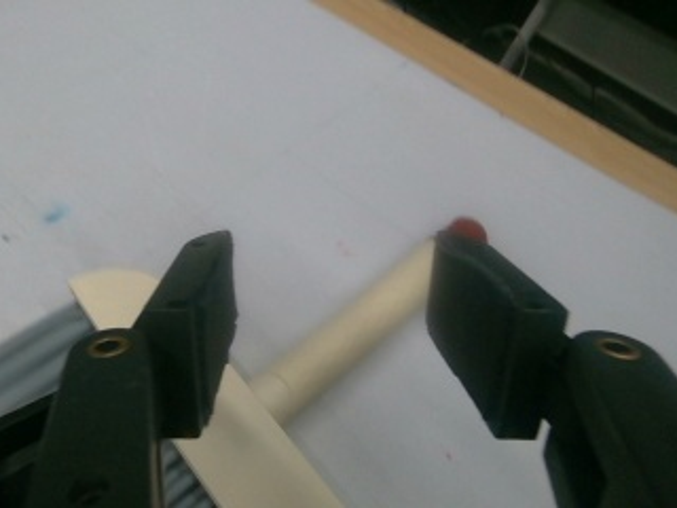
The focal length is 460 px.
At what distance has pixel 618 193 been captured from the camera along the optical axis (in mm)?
323

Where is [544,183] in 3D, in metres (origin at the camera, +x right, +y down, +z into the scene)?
(0.132, -0.046, 0.310)

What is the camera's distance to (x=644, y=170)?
1.242 ft

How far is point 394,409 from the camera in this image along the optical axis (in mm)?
198

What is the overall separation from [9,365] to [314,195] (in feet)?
0.528

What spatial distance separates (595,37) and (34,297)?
160.6 cm

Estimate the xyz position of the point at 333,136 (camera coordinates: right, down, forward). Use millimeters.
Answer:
(-4, -72, 284)

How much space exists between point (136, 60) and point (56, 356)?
198mm

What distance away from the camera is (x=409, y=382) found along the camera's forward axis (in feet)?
0.680

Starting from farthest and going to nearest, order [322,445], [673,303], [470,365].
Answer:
[673,303] → [322,445] → [470,365]

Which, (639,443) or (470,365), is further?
(470,365)

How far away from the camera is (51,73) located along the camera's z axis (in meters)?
0.254

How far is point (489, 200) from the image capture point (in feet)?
0.947

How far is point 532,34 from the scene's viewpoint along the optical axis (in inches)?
57.04

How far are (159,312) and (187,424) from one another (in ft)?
0.064

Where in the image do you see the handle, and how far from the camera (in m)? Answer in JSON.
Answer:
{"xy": [356, 327], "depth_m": 0.214}

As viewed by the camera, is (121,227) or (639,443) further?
(121,227)

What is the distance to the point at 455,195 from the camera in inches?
11.11
